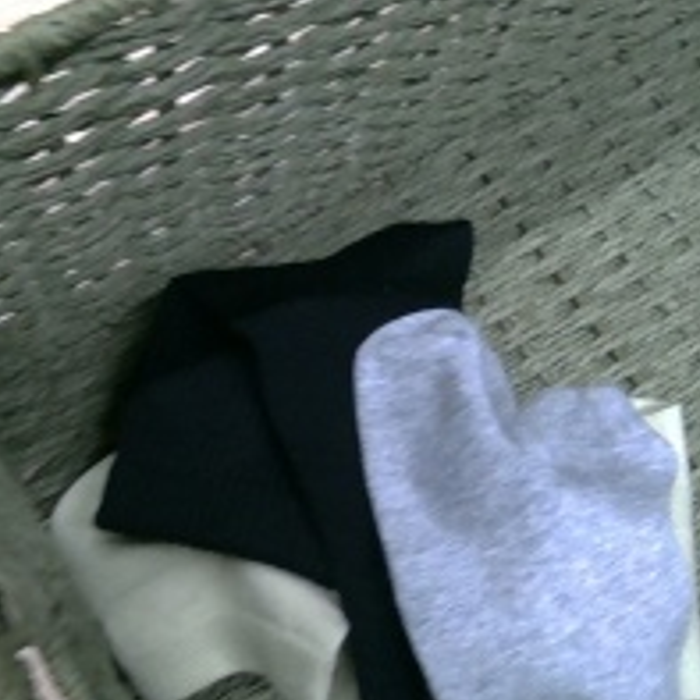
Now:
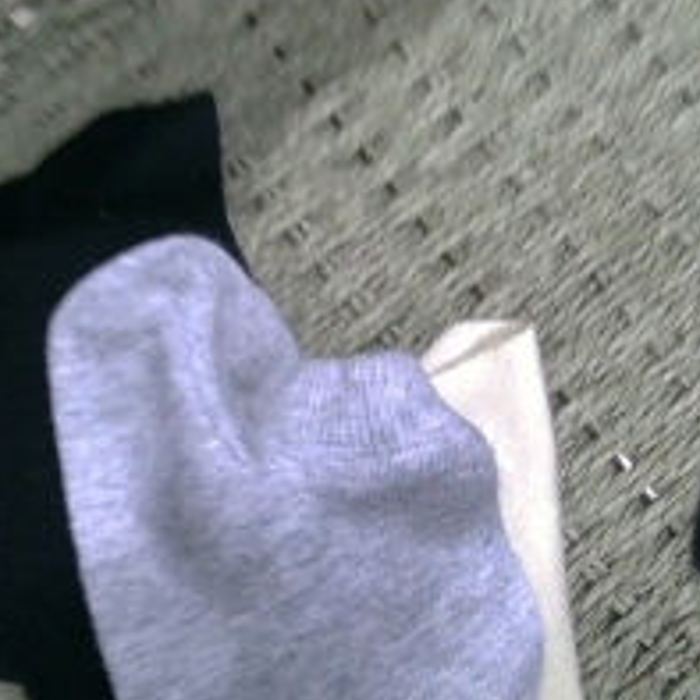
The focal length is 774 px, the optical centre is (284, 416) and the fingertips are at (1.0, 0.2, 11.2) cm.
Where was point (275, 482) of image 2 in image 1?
[531, 458]
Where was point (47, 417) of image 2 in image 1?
[353, 412]
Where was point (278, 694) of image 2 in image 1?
[518, 601]
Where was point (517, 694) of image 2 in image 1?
[672, 640]
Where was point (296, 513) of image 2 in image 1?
[541, 481]
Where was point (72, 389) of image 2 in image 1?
[372, 395]
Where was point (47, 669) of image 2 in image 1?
[351, 574]
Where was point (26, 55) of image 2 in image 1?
[336, 182]
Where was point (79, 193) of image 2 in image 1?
[375, 273]
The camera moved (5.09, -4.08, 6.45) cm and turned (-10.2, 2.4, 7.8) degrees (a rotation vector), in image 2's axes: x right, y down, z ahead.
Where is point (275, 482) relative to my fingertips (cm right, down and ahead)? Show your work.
Match in image 1: (531, 458)
Lens distortion: small
With the camera's turn undone = (531, 458) rotated by (10.2, -2.4, -7.8) degrees = (492, 289)
Disparity in x = 492 - 275 = 217 px
Pixels from centre = 492 - 284 = 208 px
Depth = (focal length * move right - pixels from centre * move ahead) / disparity = (774 * 5.09 - 208 * 6.45) / 217 = (3939.66 - 1341.6) / 217 = 2598.06 / 217 = 12.0 cm
Right of the camera = (x - centre x) * depth / focal length = (275 - 284) * 12.0 / 774 = -0.1 cm
Down from the camera = (y - centre y) * depth / focal length = (482 - 416) * 12.0 / 774 = 1.0 cm
From the fingertips = (right, down, depth) - fingertips = (-0.1, 1.0, 12.0) - (1.0, 0.2, 11.2) = (-1.1, 0.8, 0.8) cm
If I closed now, would that point be between the fingertips? maybe
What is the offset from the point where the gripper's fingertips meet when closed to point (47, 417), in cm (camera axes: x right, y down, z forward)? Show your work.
Match in image 1: (353, 412)
Lens distortion: small
With the camera's turn undone = (353, 412) rotated by (10.2, -2.4, -7.8) degrees = (311, 266)
Disparity in x = 311 - 47 = 264 px
Pixels from centre = 311 - 284 = 27 px
Depth = (focal length * move right - pixels from centre * move ahead) / disparity = (774 * 5.09 - 27 * 6.45) / 264 = (3939.66 - 174.15) / 264 = 3765.51 / 264 = 14.3 cm
Right of the camera = (x - centre x) * depth / focal length = (47 - 284) * 14.3 / 774 = -4.4 cm
Down from the camera = (y - centre y) * depth / focal length = (417 - 416) * 14.3 / 774 = 0.0 cm
From the fingertips = (right, down, depth) - fingertips = (-4.4, 0.0, 14.3) - (1.0, 0.2, 11.2) = (-5.4, -0.2, 3.1) cm
If I closed now, would that point be between the fingertips? no
